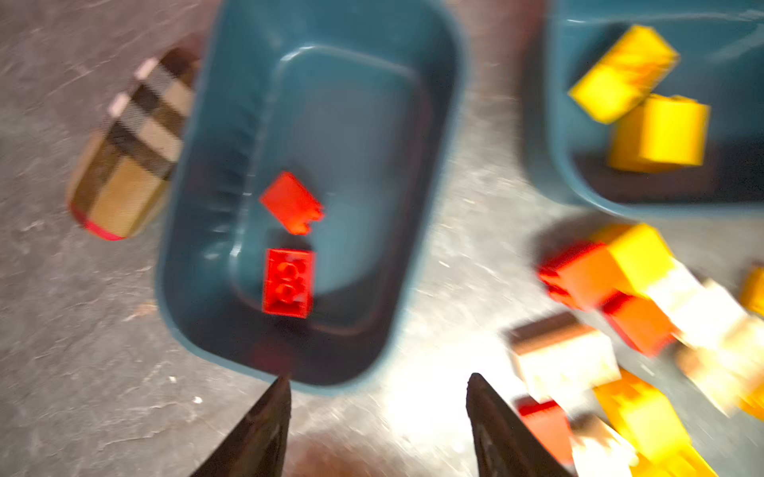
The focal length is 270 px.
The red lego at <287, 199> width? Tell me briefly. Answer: Roughly 4.2 cm.
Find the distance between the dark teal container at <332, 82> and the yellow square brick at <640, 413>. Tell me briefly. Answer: approx 33.4 cm
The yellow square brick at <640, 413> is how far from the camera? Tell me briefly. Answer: Roughly 19.4 cm from the viewpoint.
